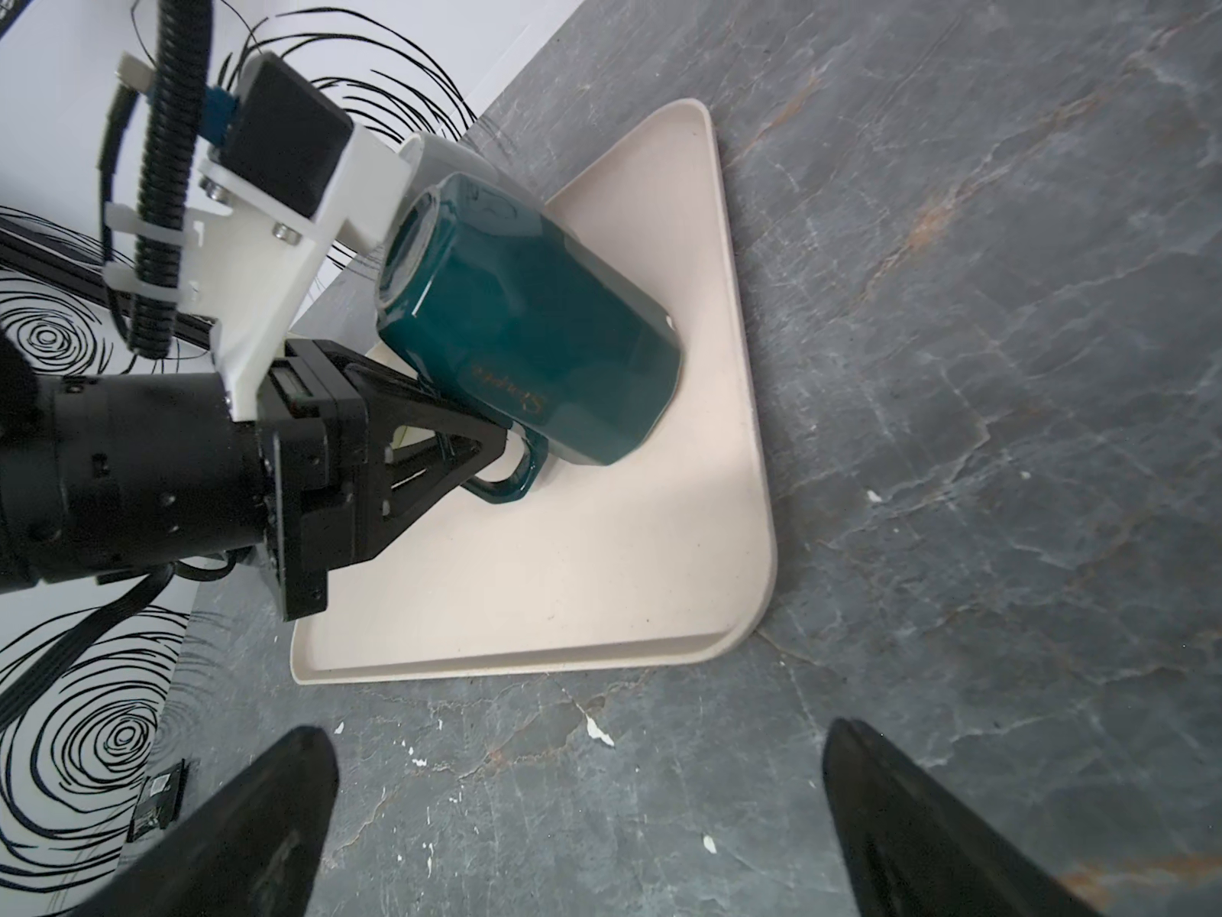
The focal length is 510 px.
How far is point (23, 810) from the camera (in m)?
0.574
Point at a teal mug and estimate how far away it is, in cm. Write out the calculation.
Location: (535, 334)
Edge pixels: (425, 379), (616, 271)
Apparent size = √((616 - 425)² + (379 - 271)²) = 219 px
True size ≈ 8.5 cm
Depth = focal length · true size / apparent size = 510 · 8.5 / 219 = 19.8 cm
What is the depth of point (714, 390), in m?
0.215
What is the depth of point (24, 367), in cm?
13.6
